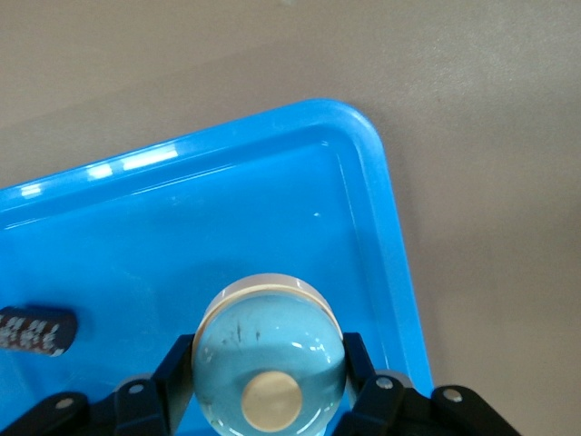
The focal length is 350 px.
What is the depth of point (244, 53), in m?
0.215
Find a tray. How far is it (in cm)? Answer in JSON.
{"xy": [128, 241], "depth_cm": 24.5}
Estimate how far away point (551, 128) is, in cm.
20.9
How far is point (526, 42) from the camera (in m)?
0.200
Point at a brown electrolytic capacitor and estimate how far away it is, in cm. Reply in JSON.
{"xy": [43, 331], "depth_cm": 24.7}
